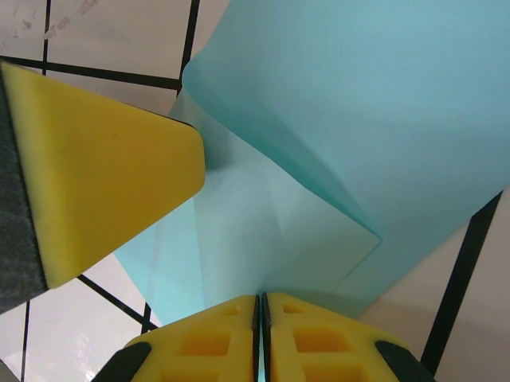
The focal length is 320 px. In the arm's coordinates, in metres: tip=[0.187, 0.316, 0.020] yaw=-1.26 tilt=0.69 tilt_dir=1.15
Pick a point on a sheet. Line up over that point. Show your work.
Sheet: pixel (358, 103)
Spot straight below the gripper: (277, 300)
Offset right in the picture ~ 0.027 m
Offset up in the picture ~ 0.058 m
Picture right, in the arm's axes = (cos(yaw), sin(yaw)) = (cos(-1.26), sin(-1.26)) = (0.306, -0.952)
Picture up, in the arm's axes = (-sin(yaw), cos(yaw)) = (0.952, 0.306)
Move = offset right * picture right + offset up * picture up = 0.027 * (0.306, -0.952) + 0.058 * (0.952, 0.306) = (0.063, -0.008) m
New position = tip + move = (0.187, 0.316) + (0.063, -0.008) = (0.250, 0.308) m
Length of the move = sqrt(0.063**2 + (-0.008)**2) = 0.064 m
Lined up already (within 0.02 m)? 0.064 >= 0.02, so no
